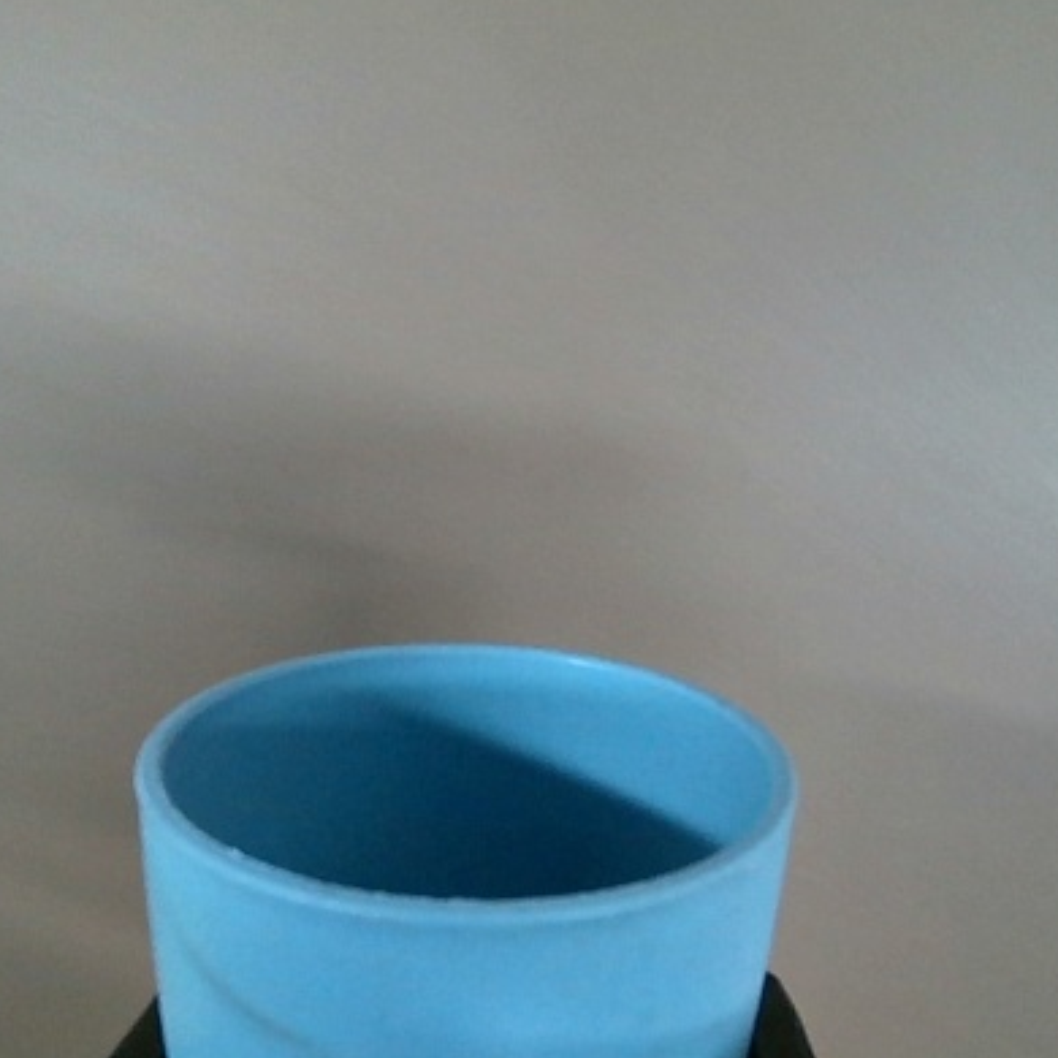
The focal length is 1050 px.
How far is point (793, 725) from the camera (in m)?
0.28
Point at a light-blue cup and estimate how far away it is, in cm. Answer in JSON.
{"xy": [514, 1051], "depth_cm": 10.6}
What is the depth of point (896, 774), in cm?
27.7
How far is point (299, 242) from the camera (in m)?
0.27
